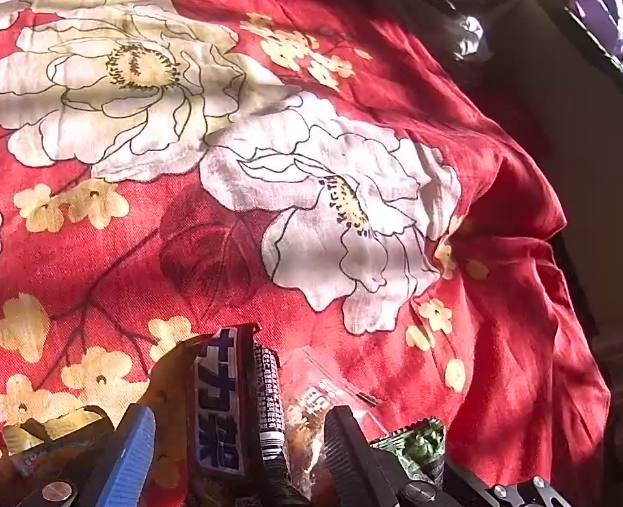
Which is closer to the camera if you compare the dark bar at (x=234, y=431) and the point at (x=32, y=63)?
The dark bar at (x=234, y=431)

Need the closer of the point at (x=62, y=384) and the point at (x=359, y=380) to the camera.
The point at (x=62, y=384)

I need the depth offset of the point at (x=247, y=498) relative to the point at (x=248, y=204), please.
-7.1 centimeters

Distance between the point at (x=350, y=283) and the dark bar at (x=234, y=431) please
9.1 centimeters

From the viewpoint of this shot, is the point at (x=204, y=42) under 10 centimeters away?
Nope

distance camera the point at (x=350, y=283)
17.8 centimeters

